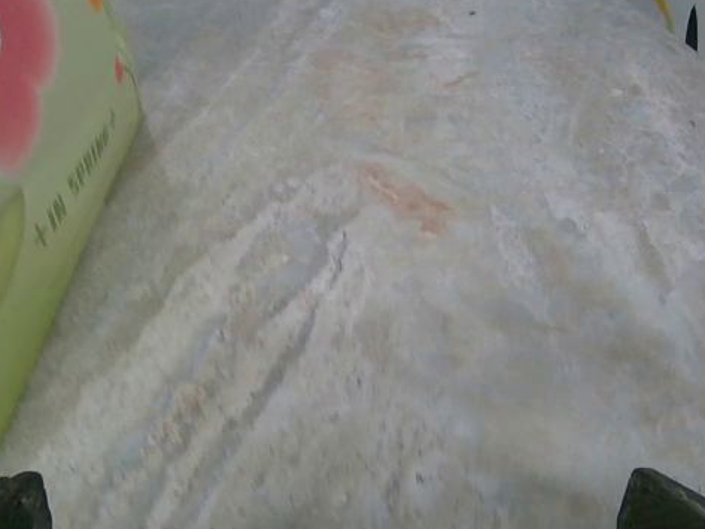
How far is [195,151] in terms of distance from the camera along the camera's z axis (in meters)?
0.275

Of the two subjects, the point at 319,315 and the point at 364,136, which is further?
the point at 364,136

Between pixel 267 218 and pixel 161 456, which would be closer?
pixel 161 456

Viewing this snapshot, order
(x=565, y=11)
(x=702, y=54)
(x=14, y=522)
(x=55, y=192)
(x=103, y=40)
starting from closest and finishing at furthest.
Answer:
(x=14, y=522), (x=55, y=192), (x=103, y=40), (x=565, y=11), (x=702, y=54)

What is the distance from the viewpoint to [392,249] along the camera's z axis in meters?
0.222

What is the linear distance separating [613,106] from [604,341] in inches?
6.08

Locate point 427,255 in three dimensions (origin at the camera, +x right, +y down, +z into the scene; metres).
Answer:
(0.027, -0.003, 0.219)

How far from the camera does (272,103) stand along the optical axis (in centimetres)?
30.7

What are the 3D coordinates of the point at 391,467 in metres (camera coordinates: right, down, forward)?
(0.011, 0.055, 0.158)

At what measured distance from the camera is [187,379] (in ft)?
0.590

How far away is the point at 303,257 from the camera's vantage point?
22.0cm

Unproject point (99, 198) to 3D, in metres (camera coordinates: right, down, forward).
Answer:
(-0.105, -0.027, 0.237)

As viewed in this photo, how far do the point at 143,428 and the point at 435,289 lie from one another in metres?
0.106

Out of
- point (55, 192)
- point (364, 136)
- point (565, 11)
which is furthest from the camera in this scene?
point (565, 11)

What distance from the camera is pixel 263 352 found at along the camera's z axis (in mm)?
187

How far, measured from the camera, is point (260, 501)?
151 mm

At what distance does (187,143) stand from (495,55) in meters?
0.181

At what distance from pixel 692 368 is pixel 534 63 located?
0.676 feet

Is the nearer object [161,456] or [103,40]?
[161,456]

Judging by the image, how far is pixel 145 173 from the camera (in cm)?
26.3

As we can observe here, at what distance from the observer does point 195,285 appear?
21.0cm

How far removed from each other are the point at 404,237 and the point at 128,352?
10.8cm

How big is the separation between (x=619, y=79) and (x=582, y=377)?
199 millimetres
